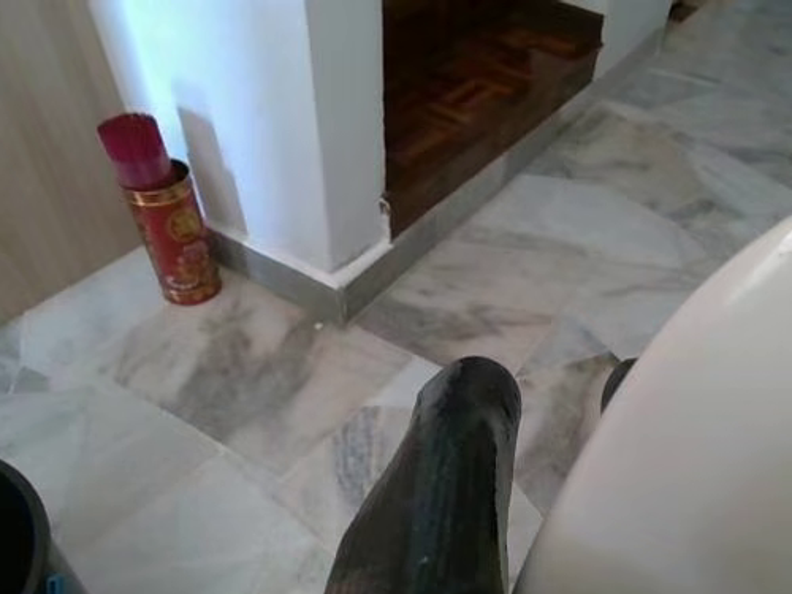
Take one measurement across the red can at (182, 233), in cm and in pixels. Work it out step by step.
True span ≈ 9.3 cm
Endpoints: (148, 246), (204, 225)
Span in the image = √((204 - 148)² + (246 - 225)²) = 60 px
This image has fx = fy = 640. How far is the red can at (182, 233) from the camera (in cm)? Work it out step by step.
Depth = focal length × true span / span in the image = 640 × 9.3 / 60 = 99.2 cm
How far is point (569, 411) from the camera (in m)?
1.043
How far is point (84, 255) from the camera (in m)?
1.118
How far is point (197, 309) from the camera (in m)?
1.106
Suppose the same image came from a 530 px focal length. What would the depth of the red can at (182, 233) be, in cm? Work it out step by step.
Depth = focal length × true span / span in the image = 530 × 9.3 / 60 = 82.2 cm
